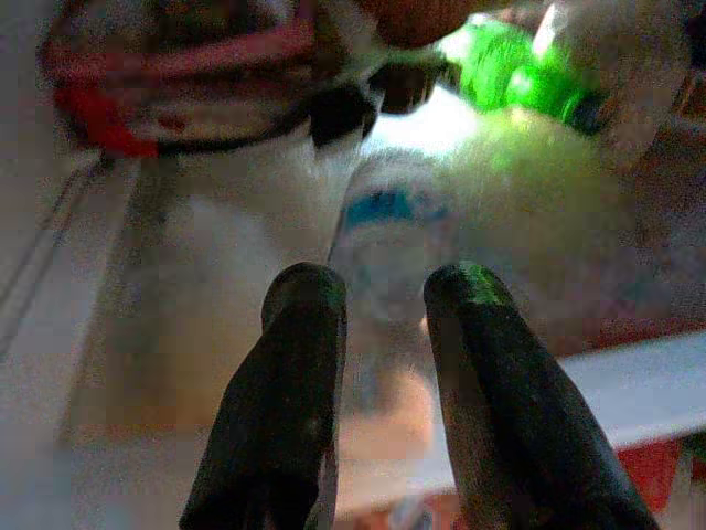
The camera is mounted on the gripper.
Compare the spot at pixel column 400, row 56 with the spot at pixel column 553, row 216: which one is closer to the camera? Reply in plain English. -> Between the spot at pixel column 400, row 56 and the spot at pixel column 553, row 216, the one that comes first in depth is the spot at pixel column 553, row 216.
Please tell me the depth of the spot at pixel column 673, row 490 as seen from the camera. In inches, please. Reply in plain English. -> Along the camera's viewing axis, the spot at pixel column 673, row 490 is 11.2 in out.
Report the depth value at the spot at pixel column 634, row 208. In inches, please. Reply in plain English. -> The camera is separated from the spot at pixel column 634, row 208 by 11.0 in.
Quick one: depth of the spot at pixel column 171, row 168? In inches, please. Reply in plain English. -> By my estimate, the spot at pixel column 171, row 168 is 11.7 in from the camera.
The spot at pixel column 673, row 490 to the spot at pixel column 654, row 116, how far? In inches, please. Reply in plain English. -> The real-world distance between the spot at pixel column 673, row 490 and the spot at pixel column 654, row 116 is approximately 9.9 in.
